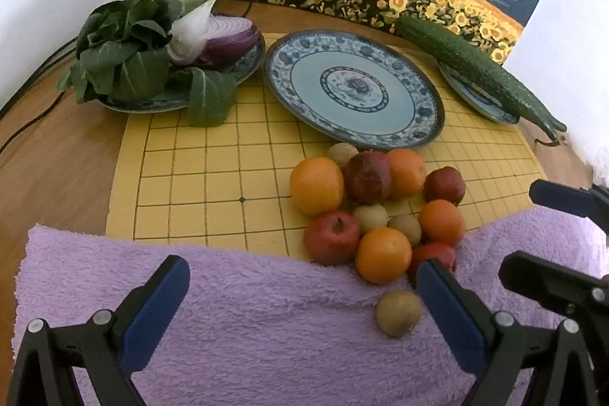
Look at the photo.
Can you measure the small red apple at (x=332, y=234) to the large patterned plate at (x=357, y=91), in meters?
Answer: about 0.158 m
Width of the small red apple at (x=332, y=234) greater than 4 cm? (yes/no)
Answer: no
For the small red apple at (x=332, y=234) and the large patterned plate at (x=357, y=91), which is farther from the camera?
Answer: the large patterned plate
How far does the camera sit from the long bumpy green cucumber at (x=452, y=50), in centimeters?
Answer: about 27.3 cm
